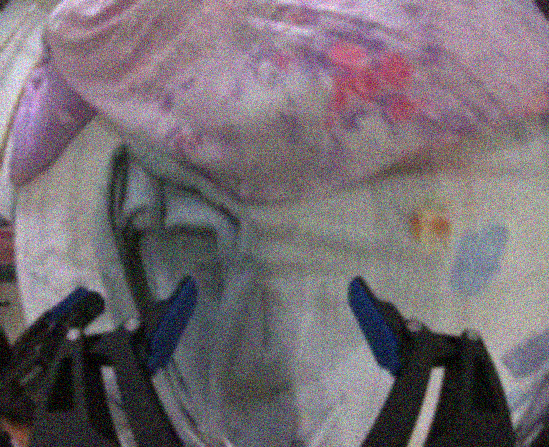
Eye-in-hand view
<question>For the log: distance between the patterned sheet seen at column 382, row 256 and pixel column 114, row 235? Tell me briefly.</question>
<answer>About 8.2 inches.</answer>
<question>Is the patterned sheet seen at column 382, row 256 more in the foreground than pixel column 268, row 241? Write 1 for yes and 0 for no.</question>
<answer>1</answer>
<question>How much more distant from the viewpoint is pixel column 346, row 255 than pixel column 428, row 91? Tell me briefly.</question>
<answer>3.0 inches farther.</answer>
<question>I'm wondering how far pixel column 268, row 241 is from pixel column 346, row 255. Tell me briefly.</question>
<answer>~2.3 inches</answer>
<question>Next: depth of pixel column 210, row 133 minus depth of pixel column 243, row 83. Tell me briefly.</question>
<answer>I'd say 0.9 inches.</answer>
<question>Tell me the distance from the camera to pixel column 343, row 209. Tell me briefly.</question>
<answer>That's 6.2 inches.</answer>
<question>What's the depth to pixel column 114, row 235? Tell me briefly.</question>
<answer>Maybe 6.0 inches.</answer>
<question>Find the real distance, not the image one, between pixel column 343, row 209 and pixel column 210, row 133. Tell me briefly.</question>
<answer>Best guess: 4.2 inches.</answer>
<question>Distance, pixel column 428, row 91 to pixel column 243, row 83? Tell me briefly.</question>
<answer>Best guess: 4.1 inches.</answer>
